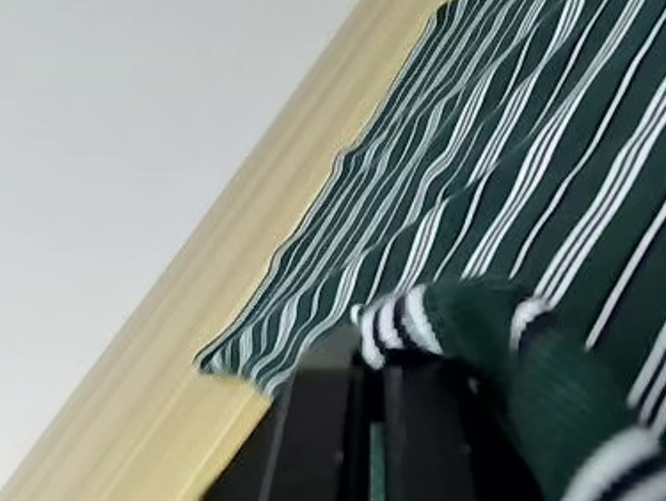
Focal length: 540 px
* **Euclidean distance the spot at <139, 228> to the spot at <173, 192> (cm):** 5.7
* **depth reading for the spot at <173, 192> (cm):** 65.4
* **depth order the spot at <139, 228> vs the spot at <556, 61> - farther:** spot at <139, 228>
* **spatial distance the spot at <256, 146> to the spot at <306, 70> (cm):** 11.8
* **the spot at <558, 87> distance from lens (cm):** 22.1
